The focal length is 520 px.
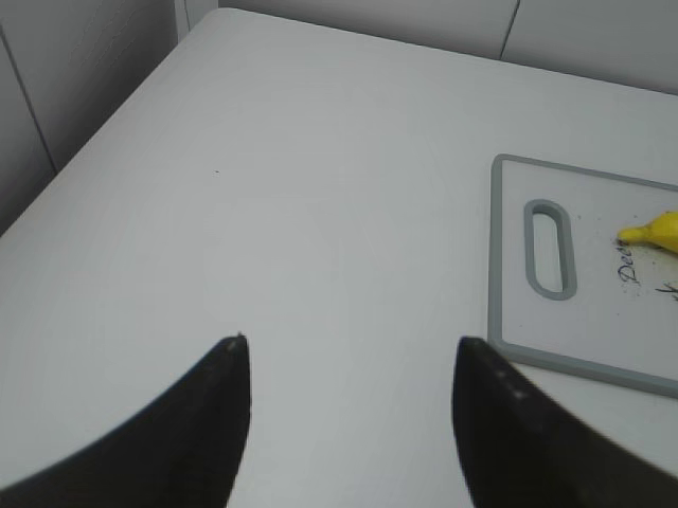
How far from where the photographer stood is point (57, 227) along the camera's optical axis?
436 millimetres

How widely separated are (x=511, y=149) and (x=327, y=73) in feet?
0.745

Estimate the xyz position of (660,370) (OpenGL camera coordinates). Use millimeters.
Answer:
(230, -95, -378)

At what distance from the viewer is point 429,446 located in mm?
338

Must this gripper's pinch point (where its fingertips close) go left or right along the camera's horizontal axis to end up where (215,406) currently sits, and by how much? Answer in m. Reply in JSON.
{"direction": "left", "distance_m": 0.025}

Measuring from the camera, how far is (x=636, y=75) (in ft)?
2.122

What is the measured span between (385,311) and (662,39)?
491mm

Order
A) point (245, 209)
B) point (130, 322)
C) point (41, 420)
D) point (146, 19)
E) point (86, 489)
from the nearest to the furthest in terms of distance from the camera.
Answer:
point (86, 489) → point (41, 420) → point (130, 322) → point (245, 209) → point (146, 19)

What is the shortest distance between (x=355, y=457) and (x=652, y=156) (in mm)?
439

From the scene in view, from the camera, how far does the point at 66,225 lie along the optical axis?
43.8 centimetres

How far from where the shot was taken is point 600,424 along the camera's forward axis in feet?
1.165

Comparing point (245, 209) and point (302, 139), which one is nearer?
point (245, 209)

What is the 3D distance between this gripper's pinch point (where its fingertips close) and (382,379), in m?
0.256

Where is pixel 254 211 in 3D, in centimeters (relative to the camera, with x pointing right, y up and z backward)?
(-7.7, 2.5, -46.1)

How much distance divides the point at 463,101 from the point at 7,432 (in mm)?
514

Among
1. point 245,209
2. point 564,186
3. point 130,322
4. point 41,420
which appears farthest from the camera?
point 564,186

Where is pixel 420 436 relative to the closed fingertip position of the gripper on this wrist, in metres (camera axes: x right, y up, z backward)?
(0.049, -0.097, -0.222)

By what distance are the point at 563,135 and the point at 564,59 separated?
161mm

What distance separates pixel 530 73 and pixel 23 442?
2.024ft

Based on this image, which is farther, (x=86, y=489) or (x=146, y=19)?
(x=146, y=19)

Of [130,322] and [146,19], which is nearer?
[130,322]

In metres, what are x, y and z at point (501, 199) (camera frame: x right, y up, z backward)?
(0.149, 0.037, -0.485)

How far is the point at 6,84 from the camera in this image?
43.7cm

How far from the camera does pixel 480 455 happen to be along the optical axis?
0.329 ft

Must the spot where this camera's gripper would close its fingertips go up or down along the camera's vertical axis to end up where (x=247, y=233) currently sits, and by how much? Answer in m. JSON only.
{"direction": "up", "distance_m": 0.037}

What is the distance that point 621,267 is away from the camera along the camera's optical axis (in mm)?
438

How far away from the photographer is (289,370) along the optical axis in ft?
1.197
